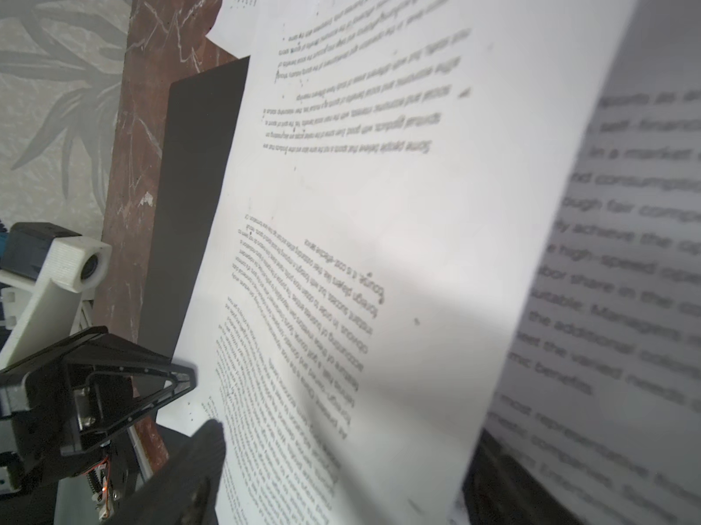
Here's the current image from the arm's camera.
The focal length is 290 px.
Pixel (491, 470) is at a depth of 7 cm.
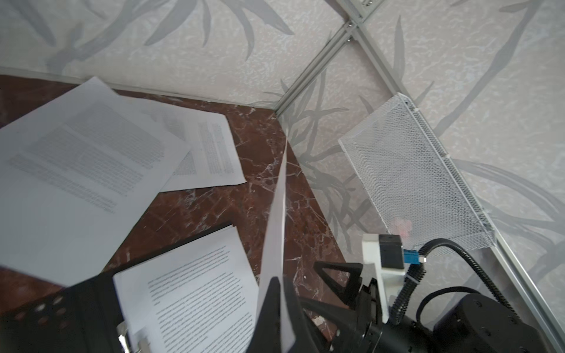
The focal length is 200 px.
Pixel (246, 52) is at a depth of 53 cm.
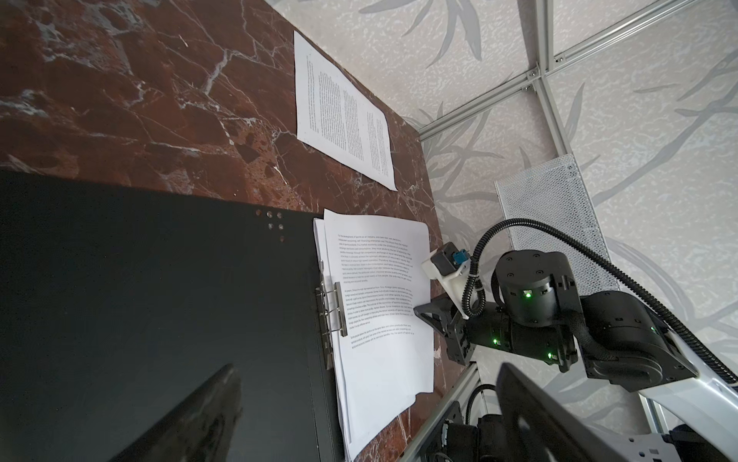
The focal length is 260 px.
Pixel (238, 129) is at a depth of 32 cm.
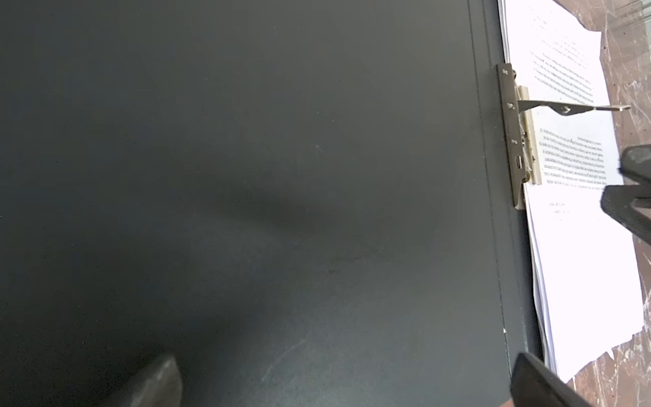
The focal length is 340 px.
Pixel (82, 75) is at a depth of 10 cm.
